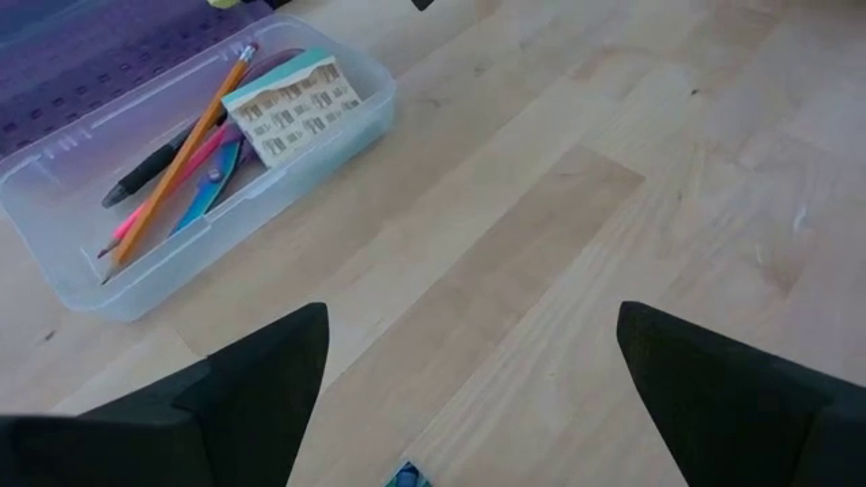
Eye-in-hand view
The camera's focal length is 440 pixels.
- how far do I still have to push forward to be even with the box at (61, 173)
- 0.168 metres
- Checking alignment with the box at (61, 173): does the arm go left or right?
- left
